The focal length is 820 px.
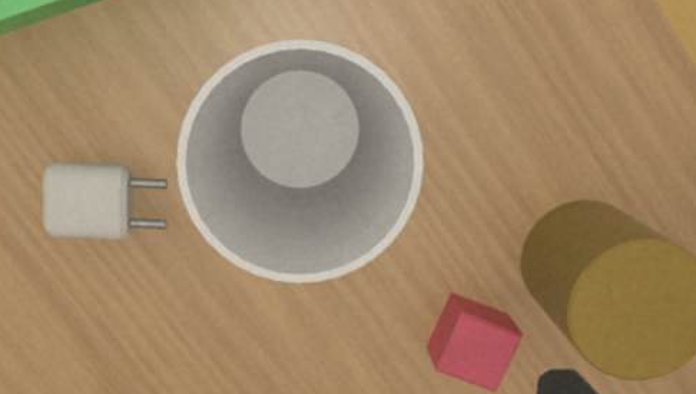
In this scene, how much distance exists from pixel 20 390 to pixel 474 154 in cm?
25.0

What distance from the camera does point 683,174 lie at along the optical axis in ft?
1.285

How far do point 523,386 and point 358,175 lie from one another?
0.469ft

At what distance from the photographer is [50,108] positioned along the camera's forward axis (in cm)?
36.8

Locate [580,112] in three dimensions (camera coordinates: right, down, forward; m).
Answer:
(0.106, -0.039, 0.383)

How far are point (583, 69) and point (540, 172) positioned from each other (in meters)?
0.050

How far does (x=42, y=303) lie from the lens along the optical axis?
387 millimetres

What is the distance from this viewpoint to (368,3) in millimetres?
366

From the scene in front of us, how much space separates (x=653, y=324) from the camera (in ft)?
1.078

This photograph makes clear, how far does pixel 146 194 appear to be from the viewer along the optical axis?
379 millimetres

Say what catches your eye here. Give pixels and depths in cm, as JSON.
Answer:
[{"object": "cylinder", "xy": [619, 290], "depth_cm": 32.5}, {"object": "cup", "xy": [300, 161], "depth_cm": 37.6}, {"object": "charger", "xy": [93, 201], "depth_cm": 35.9}, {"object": "cube", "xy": [473, 343], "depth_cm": 37.1}]

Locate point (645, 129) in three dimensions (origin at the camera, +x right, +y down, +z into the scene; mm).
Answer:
(136, -31, 386)

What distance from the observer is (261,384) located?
1.320 ft

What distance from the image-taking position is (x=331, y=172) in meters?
0.378
